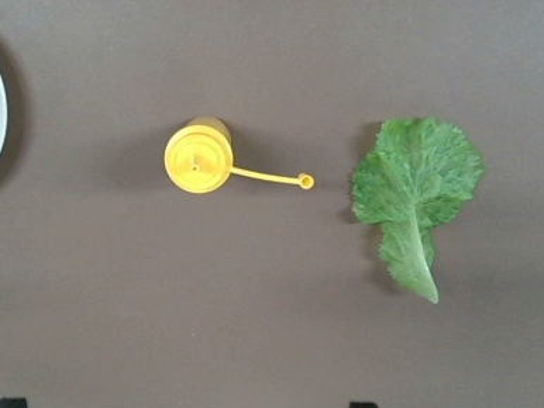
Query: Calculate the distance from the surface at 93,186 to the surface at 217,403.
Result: 0.265 metres
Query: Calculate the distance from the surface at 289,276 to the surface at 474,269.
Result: 0.185 metres
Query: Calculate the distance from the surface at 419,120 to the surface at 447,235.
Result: 0.120 metres
